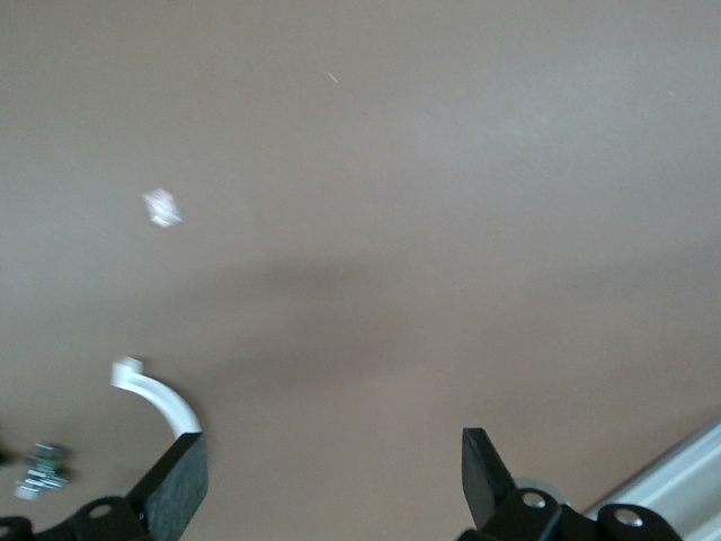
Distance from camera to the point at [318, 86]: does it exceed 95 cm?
No
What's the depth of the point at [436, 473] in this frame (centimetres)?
48.4 cm
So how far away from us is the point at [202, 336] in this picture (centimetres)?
46.4 cm
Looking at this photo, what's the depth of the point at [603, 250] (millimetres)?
437 mm
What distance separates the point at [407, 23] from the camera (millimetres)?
406 mm
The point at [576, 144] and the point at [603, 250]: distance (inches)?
4.3 in
